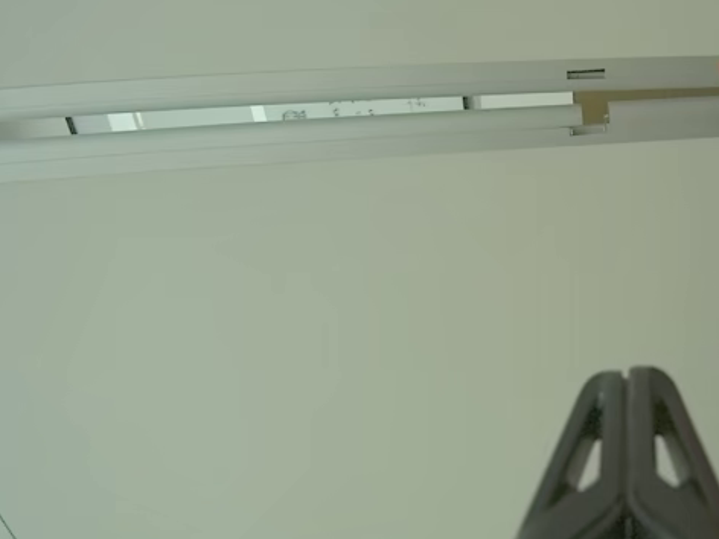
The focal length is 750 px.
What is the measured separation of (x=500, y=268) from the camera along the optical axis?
2.525ft

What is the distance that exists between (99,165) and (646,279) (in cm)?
51.5

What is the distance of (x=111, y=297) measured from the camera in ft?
2.780

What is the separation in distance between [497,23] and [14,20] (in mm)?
398

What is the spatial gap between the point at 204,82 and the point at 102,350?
1.023 ft

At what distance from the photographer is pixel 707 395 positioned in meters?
0.799

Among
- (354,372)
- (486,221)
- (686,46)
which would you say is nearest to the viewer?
(686,46)

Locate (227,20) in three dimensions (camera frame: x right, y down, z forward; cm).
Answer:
(-10.2, -20.7, 71.5)

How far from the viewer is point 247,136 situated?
74.5 cm

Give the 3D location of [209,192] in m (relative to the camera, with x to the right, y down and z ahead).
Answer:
(-0.128, -0.068, 0.777)

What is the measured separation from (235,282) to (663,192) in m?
0.430

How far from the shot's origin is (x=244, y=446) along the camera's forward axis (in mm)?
918

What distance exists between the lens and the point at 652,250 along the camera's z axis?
73.0 cm

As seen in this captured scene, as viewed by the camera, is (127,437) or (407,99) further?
(127,437)

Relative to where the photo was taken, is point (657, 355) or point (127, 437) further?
point (127, 437)

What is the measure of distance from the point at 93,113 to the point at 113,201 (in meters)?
0.083

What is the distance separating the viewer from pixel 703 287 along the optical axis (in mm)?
739

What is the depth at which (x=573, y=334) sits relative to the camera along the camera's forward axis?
791 millimetres

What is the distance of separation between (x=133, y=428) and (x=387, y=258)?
354 millimetres

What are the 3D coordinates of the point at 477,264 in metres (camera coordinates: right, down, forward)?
(0.117, -0.006, 0.773)

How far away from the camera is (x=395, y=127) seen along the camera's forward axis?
718mm

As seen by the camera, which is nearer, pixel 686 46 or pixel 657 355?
pixel 686 46

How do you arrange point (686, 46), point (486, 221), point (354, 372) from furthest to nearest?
1. point (354, 372)
2. point (486, 221)
3. point (686, 46)
